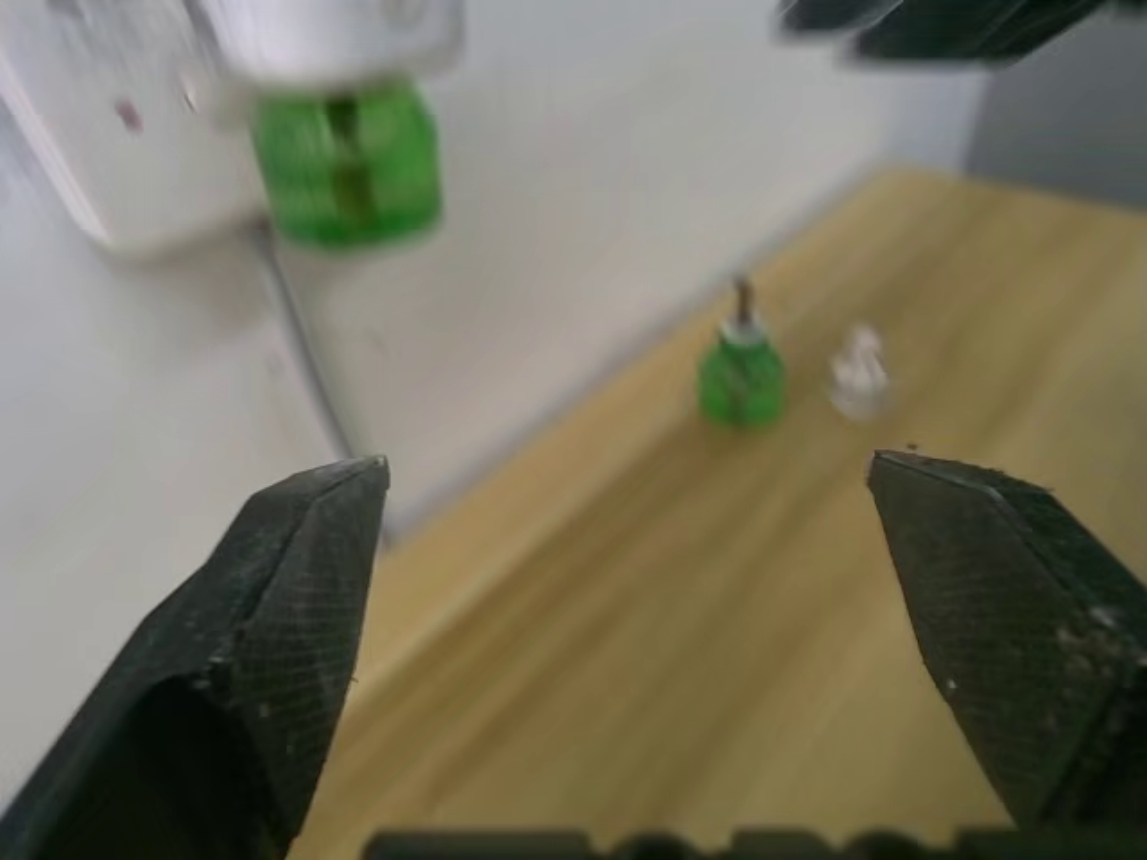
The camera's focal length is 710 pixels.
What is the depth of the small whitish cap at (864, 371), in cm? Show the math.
Real size ≈ 2.6 cm
Endpoints: (832, 371), (886, 371)
Apparent size = 886 - 832 = 54 px
Depth = focal length × real size / apparent size = 710 × 2.6 / 54 = 34.2 cm
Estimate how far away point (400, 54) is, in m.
0.135
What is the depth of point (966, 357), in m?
0.384
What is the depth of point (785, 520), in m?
0.315
